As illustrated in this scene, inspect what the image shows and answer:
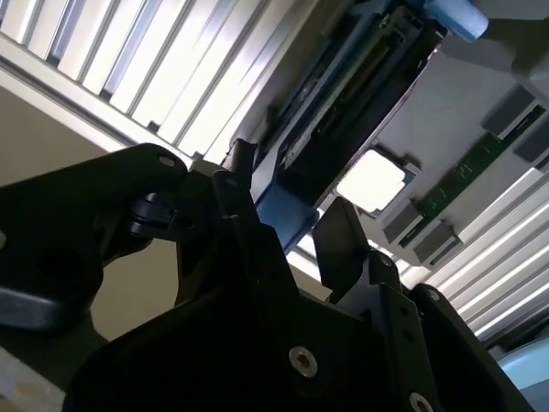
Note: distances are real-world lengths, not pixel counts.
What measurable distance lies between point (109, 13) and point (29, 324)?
24.5 cm

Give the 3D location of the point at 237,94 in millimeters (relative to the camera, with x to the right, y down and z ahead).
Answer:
(-27, -82, 265)

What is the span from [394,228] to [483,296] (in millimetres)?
143

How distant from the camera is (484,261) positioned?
0.33 metres

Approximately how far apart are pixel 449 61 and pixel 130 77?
0.22m

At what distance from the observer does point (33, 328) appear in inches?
2.40

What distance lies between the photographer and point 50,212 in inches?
2.91

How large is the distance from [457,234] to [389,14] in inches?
9.59

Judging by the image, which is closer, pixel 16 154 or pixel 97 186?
pixel 97 186

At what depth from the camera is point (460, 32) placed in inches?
3.63

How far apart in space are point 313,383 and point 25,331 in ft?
0.16

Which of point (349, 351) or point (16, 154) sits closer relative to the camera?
point (349, 351)

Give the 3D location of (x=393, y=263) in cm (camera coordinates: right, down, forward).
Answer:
(4.1, 2.0, 12.4)

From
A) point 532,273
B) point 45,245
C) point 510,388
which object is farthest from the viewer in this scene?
point 532,273

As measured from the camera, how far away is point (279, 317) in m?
0.07

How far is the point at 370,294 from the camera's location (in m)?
0.10

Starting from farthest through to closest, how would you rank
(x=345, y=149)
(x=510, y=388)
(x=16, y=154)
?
(x=16, y=154) > (x=345, y=149) > (x=510, y=388)

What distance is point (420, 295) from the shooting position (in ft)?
0.37

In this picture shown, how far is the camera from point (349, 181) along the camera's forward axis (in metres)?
0.27

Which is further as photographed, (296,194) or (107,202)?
(296,194)

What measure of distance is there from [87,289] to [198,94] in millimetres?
225

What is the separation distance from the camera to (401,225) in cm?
28.6

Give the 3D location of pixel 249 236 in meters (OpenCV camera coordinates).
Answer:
(-0.006, 0.008, 0.091)
